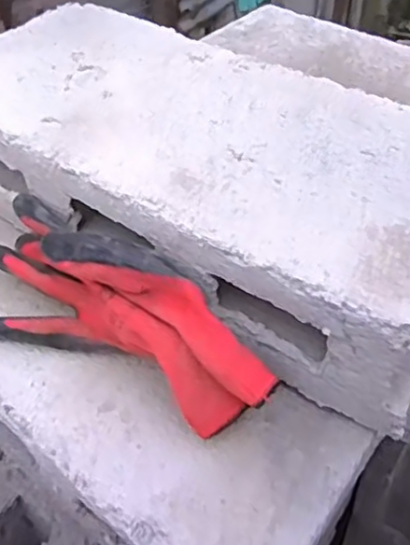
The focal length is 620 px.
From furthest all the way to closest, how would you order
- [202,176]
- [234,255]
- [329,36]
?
[329,36] → [202,176] → [234,255]

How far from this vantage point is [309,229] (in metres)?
0.36

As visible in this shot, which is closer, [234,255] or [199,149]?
[234,255]

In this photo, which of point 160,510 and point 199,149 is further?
point 199,149

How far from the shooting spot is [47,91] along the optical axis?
0.44 metres

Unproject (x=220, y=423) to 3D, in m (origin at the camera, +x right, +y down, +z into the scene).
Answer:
(0.009, 0.083, 0.361)

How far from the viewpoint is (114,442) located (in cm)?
37.7

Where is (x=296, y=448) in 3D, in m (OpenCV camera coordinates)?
(0.054, 0.101, 0.380)

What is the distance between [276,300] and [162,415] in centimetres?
10.4

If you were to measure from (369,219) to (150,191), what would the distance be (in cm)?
13.1

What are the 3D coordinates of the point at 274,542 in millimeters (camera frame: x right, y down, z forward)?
(36, 138, 344)

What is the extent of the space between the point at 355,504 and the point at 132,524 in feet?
1.11

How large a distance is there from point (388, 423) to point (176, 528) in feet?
0.42

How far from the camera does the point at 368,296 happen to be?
325mm

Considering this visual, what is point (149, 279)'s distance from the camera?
14.44 inches

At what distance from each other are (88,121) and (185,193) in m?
0.10

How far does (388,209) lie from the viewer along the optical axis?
0.37 m

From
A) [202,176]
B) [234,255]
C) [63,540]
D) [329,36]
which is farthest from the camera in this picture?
[329,36]

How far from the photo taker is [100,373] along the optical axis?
0.41 m

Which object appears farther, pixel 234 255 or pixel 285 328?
pixel 285 328

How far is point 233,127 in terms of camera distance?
422 mm

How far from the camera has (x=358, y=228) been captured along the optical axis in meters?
0.36

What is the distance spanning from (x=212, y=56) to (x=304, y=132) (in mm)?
120
